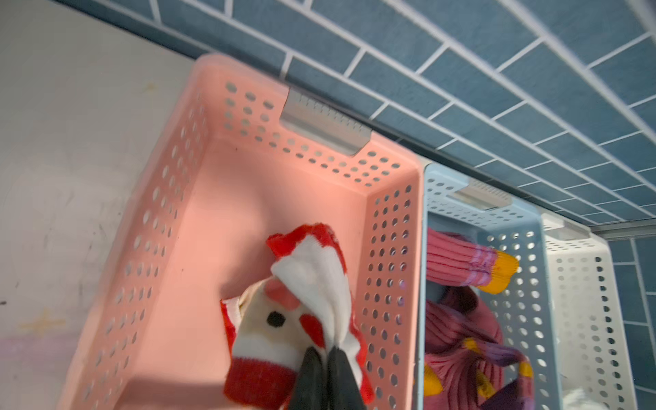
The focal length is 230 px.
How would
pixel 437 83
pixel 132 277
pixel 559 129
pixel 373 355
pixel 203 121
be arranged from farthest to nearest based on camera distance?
pixel 559 129, pixel 437 83, pixel 373 355, pixel 203 121, pixel 132 277

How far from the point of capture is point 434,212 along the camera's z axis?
12.86 inches

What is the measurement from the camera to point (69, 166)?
0.612 ft

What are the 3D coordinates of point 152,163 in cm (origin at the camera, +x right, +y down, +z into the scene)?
(-10.1, -3.1, 13.7)

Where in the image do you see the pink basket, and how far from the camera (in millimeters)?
[248,117], 204 millimeters

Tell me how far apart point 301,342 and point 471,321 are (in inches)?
11.56

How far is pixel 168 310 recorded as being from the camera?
0.19 meters

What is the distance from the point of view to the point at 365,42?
0.21 meters

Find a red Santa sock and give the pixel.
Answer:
[301,319]

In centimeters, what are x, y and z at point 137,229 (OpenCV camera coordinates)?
(-10.8, 0.6, 13.5)

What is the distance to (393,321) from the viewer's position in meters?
0.21

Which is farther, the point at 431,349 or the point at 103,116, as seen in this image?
the point at 431,349

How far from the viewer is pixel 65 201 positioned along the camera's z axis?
182 mm

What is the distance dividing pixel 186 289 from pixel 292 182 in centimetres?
14.1

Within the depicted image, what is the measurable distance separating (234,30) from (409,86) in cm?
18.5

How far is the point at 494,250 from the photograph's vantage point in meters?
0.29

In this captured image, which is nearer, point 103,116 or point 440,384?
point 103,116

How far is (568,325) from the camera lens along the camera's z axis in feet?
1.25
